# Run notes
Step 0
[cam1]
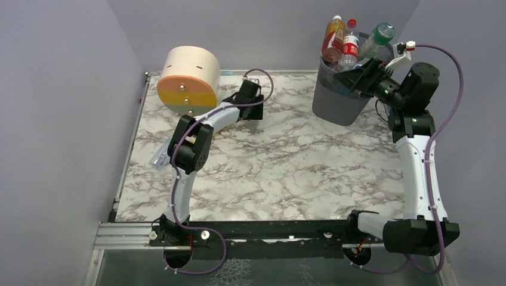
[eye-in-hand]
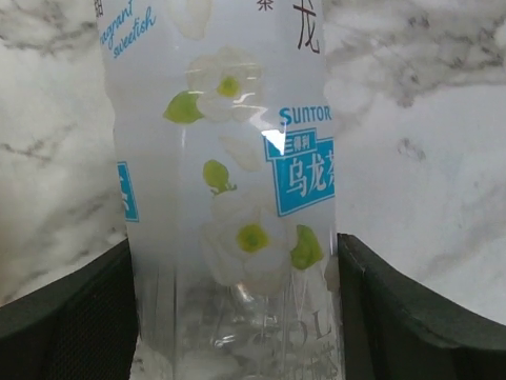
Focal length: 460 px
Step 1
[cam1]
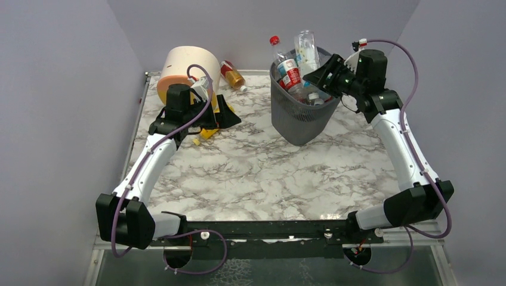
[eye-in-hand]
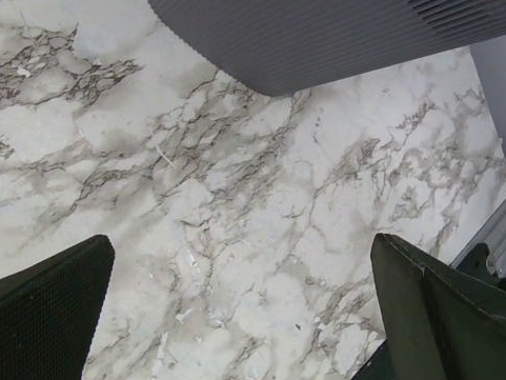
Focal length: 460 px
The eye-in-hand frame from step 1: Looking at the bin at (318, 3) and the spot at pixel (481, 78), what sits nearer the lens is the bin at (318, 3).
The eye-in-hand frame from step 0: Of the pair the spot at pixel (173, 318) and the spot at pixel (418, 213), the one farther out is the spot at pixel (418, 213).
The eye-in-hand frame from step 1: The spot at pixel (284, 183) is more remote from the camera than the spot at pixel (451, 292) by 37.0 centimeters.
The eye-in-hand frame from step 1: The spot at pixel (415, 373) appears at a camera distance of 11.0 centimeters.
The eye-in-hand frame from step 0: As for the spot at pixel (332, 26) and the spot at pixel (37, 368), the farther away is the spot at pixel (332, 26).
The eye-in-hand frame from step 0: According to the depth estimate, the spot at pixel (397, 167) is 17.8 centimeters from the camera.
